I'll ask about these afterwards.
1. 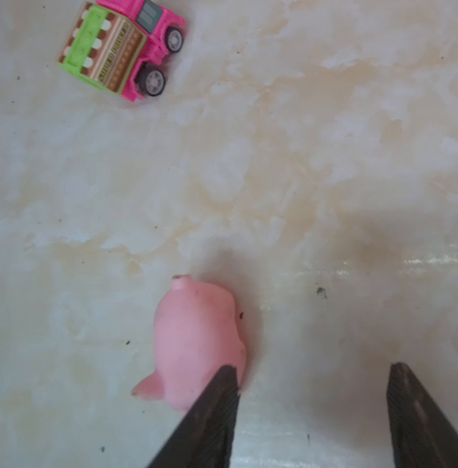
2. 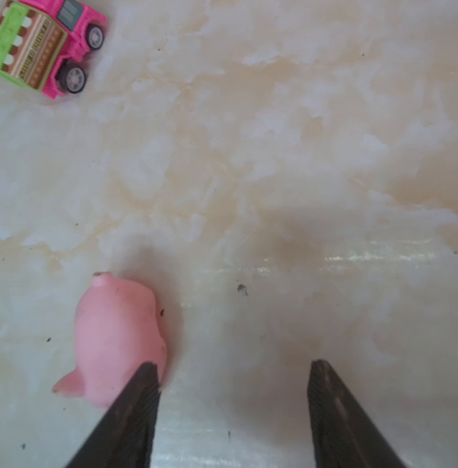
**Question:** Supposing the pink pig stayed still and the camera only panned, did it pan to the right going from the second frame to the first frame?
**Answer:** No.

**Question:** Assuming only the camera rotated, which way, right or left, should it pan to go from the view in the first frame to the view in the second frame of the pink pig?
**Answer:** Right.

